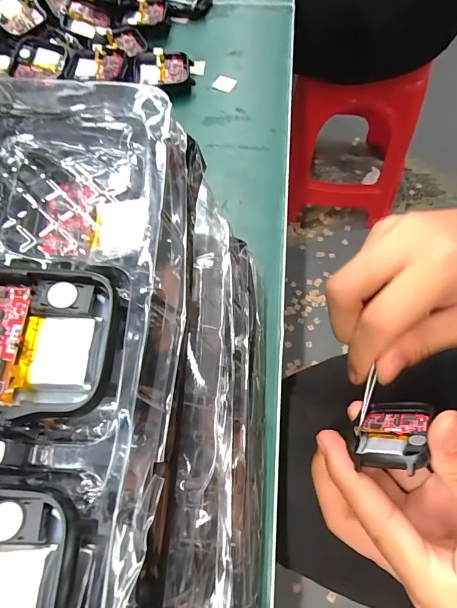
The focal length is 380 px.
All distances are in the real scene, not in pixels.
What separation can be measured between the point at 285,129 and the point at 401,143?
86.6 centimetres

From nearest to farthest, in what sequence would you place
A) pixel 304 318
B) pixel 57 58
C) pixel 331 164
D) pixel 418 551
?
pixel 418 551, pixel 57 58, pixel 304 318, pixel 331 164

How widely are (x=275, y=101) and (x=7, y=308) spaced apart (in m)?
0.275

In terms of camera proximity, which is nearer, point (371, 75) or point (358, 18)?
point (358, 18)

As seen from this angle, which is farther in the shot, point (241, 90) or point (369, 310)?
point (241, 90)

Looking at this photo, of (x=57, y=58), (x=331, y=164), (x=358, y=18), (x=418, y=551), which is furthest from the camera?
(x=331, y=164)

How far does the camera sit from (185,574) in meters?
0.093

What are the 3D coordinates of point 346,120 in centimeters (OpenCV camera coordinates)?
(38.3, -58.6, 129.3)

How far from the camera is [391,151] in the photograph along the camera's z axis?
3.394 feet

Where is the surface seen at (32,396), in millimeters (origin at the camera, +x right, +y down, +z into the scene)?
(-49, 23, 93)

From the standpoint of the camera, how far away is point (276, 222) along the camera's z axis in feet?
0.847

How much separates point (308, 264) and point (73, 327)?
1074 mm

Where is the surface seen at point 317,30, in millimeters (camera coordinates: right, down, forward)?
(162, -492, 745)

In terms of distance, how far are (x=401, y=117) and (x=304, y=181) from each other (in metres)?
0.264

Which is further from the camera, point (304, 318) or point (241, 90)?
point (304, 318)

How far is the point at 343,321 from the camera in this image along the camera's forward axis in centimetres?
20.9

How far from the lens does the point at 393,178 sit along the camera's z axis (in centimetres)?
108.6

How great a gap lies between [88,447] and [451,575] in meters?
0.166

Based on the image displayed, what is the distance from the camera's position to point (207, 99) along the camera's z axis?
0.313 metres

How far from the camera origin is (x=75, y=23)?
0.340 m

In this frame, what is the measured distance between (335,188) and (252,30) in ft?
2.638

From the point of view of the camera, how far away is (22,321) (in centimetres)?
9.7

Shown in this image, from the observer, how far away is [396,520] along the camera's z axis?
0.518 ft
